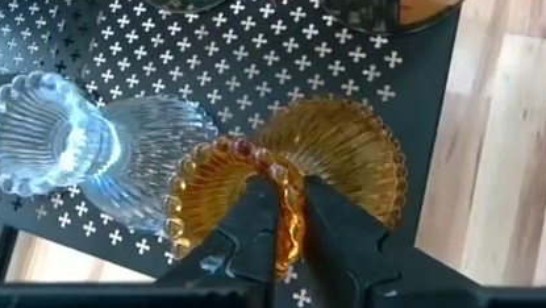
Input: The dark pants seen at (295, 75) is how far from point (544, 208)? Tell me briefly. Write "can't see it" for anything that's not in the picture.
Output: can't see it
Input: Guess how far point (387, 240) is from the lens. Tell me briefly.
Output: The depth of point (387, 240) is 7.3 centimeters.
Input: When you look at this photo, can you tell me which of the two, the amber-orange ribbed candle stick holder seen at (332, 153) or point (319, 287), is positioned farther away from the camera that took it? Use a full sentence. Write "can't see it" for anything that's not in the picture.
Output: For the amber-orange ribbed candle stick holder seen at (332, 153) versus point (319, 287), the deeper object is the amber-orange ribbed candle stick holder seen at (332, 153).
